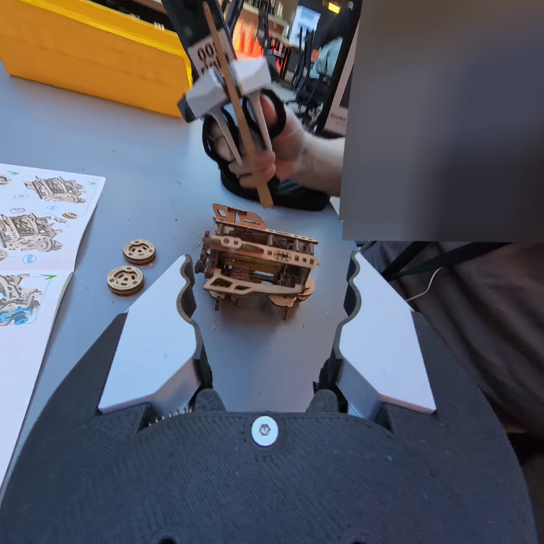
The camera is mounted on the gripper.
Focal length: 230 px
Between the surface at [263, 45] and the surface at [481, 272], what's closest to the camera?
the surface at [481, 272]
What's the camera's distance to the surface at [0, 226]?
roughly 19 cm
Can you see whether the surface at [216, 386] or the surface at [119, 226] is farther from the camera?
the surface at [119, 226]
